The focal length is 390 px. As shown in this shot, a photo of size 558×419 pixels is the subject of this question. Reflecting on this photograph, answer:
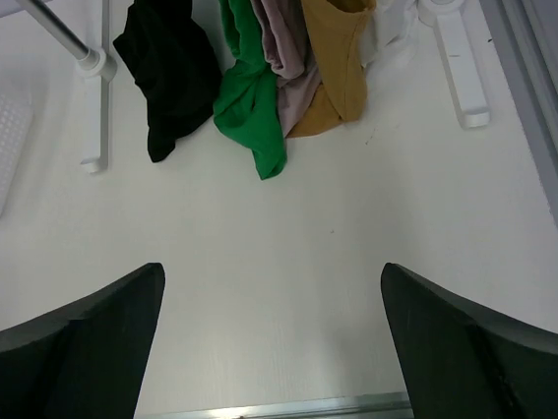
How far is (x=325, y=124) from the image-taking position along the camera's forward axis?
496mm

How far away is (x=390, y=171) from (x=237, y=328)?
266 millimetres

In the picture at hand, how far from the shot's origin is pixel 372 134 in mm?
491

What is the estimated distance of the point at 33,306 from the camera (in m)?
0.530

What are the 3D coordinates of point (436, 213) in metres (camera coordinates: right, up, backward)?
(0.183, -0.005, -0.448)

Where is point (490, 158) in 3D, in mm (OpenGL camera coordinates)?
(247, 59, -451)

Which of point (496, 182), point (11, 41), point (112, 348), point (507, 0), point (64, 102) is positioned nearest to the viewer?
point (112, 348)

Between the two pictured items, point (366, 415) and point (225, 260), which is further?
point (225, 260)

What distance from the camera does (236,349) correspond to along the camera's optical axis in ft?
1.489

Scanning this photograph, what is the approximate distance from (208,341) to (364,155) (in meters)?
0.300

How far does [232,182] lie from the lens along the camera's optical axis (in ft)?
1.690

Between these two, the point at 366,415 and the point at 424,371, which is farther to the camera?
the point at 366,415

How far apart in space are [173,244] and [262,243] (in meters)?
0.122

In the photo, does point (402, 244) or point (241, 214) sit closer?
point (402, 244)

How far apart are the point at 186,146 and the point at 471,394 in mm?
512

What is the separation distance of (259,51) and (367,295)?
28.6 centimetres

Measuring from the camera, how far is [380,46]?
0.454m

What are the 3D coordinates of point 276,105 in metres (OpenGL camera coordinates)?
(-0.004, 0.127, -0.477)

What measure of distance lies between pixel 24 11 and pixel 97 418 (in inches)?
33.42

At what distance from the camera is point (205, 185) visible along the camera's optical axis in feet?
1.716

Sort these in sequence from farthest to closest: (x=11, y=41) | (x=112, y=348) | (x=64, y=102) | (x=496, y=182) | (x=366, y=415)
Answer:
1. (x=11, y=41)
2. (x=64, y=102)
3. (x=496, y=182)
4. (x=366, y=415)
5. (x=112, y=348)

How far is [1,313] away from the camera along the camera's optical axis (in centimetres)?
53.9

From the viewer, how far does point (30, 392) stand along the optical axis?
0.068m
